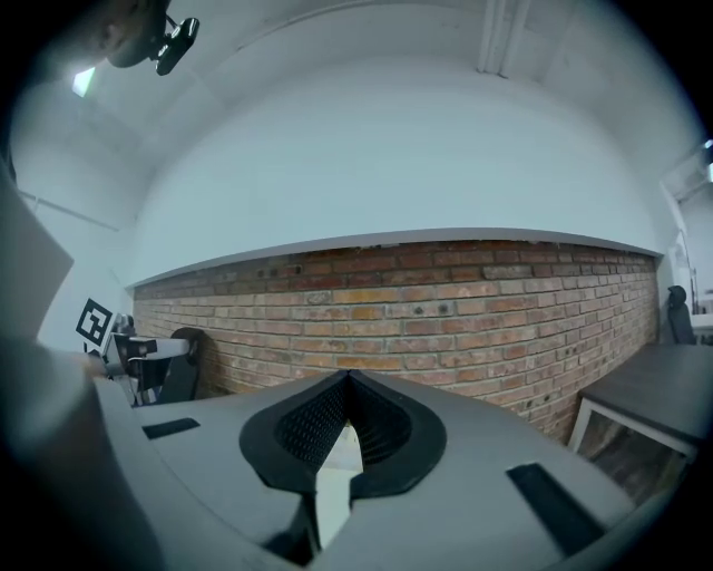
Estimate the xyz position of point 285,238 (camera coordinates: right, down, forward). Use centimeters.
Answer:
(-22.6, -16.2, 52.3)

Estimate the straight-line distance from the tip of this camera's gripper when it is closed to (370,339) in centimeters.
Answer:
48.0

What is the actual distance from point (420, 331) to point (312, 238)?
463 millimetres

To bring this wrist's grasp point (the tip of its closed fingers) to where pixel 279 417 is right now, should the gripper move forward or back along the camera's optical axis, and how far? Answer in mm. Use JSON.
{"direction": "back", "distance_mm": 56}

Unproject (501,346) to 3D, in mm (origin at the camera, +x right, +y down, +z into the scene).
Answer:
(521, 208, 468)

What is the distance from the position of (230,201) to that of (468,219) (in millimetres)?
939

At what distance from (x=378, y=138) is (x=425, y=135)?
0.587 ft

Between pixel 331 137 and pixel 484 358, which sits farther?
pixel 331 137

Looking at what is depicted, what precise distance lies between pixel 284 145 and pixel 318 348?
35.11 inches

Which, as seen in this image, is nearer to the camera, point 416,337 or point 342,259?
point 416,337

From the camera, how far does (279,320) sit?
64.2cm

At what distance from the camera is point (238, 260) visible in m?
0.646

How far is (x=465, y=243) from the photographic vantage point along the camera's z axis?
1.771 feet

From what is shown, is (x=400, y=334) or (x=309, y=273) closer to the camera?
(x=400, y=334)

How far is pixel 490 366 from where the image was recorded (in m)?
0.466

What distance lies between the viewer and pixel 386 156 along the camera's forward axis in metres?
0.496

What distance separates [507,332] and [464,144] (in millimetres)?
704

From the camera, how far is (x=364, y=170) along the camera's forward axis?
50.3 centimetres

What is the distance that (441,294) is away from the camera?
1.763 ft

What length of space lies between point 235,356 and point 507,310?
1144 millimetres

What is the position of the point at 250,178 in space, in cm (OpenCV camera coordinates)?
(-46.8, -48.7, 61.3)

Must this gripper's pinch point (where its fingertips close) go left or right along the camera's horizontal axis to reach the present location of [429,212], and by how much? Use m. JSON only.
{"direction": "right", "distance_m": 0.224}

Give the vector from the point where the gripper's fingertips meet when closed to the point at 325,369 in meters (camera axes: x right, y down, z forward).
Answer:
(-0.097, 0.249, 0.473)

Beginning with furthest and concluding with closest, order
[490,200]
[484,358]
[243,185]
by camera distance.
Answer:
[243,185]
[484,358]
[490,200]

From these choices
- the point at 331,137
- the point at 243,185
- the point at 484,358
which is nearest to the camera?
the point at 484,358

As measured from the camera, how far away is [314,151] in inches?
22.13

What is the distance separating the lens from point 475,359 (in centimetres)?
48.3
